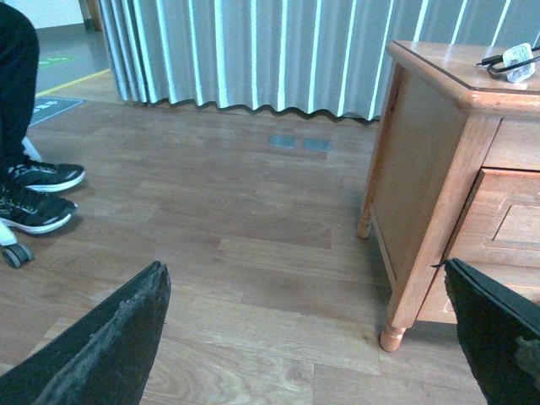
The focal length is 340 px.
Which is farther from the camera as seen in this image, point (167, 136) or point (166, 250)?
point (167, 136)

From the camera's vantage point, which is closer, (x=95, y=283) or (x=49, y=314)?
(x=49, y=314)

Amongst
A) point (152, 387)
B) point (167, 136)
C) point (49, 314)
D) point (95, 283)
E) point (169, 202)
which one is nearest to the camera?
point (152, 387)

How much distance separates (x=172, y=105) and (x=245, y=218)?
112.7cm

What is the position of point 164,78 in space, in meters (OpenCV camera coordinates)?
(-0.561, -0.689, 1.795)

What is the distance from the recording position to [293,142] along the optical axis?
153.3 cm

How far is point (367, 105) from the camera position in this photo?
174.5 cm

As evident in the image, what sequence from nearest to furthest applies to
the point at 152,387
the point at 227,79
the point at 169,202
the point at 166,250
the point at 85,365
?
1. the point at 85,365
2. the point at 152,387
3. the point at 166,250
4. the point at 169,202
5. the point at 227,79

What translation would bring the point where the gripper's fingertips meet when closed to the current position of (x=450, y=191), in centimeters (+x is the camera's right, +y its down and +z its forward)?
(22.7, -4.0, 33.8)

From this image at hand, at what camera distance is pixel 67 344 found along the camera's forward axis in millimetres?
65

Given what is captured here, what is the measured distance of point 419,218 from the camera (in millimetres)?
504

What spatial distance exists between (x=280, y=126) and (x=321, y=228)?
829mm

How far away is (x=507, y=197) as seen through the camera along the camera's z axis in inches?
17.24

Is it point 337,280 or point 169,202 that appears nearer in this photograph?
point 337,280

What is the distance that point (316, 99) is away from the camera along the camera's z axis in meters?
1.770

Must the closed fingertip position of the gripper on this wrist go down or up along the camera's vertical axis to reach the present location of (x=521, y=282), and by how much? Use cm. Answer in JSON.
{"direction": "down", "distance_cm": 9.8}

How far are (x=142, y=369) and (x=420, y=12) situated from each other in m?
1.774

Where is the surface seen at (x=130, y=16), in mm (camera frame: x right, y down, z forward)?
(-677, -928, 1621)

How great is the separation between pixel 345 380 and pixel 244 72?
153.8 cm

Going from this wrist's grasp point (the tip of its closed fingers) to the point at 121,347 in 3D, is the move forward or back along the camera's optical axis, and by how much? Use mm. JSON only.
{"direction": "back", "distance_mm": 29}

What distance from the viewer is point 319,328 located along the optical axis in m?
0.706

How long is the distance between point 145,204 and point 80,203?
202 millimetres

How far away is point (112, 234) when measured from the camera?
93.7 cm

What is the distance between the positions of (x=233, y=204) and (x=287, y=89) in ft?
3.071

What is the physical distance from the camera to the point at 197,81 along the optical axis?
5.798ft

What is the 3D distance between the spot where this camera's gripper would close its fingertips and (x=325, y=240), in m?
0.872

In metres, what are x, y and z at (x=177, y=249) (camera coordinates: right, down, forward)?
(-0.246, 0.112, 0.900)
